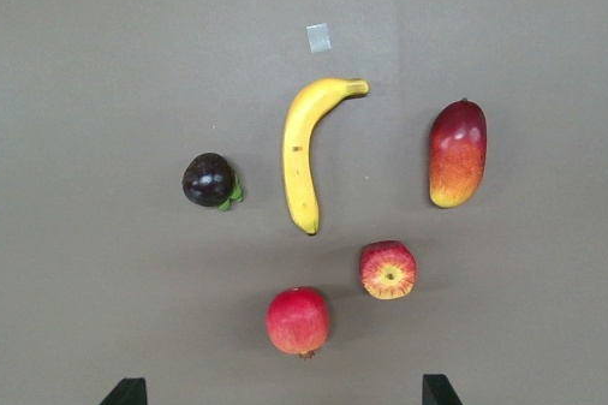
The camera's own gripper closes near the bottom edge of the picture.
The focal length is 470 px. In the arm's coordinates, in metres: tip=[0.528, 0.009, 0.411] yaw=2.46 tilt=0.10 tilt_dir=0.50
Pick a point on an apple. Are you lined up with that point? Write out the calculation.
Apple: at (387, 269)
Where the gripper would land: (321, 200)
Offset right in the image ≈ 0.075 m
Offset up in the image ≈ -0.068 m
Image right, in the arm's axes = (cos(yaw), sin(yaw)) = (cos(2.46), sin(2.46)) = (-0.777, 0.630)
Image up, in the arm's axes = (-sin(yaw), cos(yaw)) = (-0.630, -0.777)
Move = offset right × image right + offset up × image up = 0.075 × (-0.777, 0.630) + (-0.068) × (-0.630, -0.777) = (-0.015, 0.100) m
Goal = tip + move = (0.528, 0.009) + (-0.015, 0.100) = (0.513, 0.109) m
Distance to move = √((-0.015)² + 0.100²) = 0.101 m
Lined up (within 0.02 m)? 0.101 ≥ 0.02, so no
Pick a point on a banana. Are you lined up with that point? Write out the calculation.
Banana: at (303, 150)
Where the gripper would land: (321, 200)
Offset right in the image ≈ -0.019 m
Offset up in the image ≈ 0.063 m
Image right, in the arm's axes = (cos(yaw), sin(yaw)) = (cos(2.46), sin(2.46)) = (-0.777, 0.630)
Image up, in the arm's axes = (-sin(yaw), cos(yaw)) = (-0.630, -0.777)
Move = offset right × image right + offset up × image up = -0.019 × (-0.777, 0.630) + 0.063 × (-0.630, -0.777) = (-0.025, -0.061) m
Goal = tip + move = (0.528, 0.009) + (-0.025, -0.061) = (0.503, -0.052) m
Distance to move = √((-0.025)² + (-0.061)²) = 0.066 m
Lined up (within 0.02 m)? 0.066 ≥ 0.02, so no
